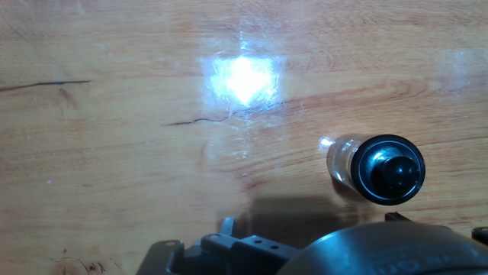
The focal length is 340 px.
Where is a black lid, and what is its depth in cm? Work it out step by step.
Position in the image: (386, 163)
Edge pixels: (372, 201), (403, 138)
Span in pixels = √((403 - 372)² + (201 - 138)²) = 70 px
Physical span ≈ 6.3 cm
Distance = focal length · physical span / span in pixels = 340 · 6.3 / 70 = 30.6 cm
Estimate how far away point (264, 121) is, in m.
0.427
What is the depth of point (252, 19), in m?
0.424
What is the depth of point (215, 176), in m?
0.428
